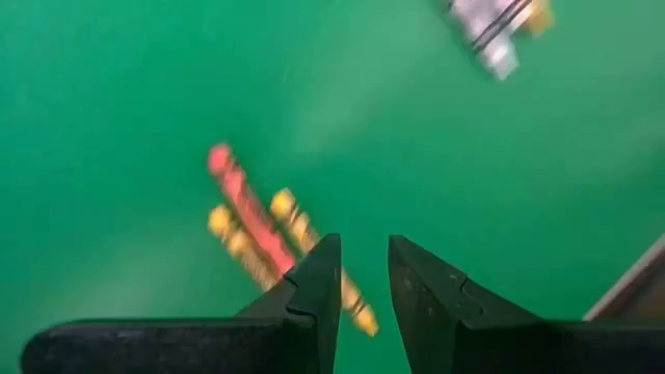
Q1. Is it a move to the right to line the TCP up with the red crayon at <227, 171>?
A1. no

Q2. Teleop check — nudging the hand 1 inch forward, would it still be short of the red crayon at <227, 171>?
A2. yes

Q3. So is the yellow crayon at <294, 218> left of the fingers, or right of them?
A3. For the yellow crayon at <294, 218>, it's left.

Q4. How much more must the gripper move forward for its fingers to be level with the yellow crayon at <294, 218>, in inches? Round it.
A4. The yellow crayon at <294, 218> is 2 inches ahead.

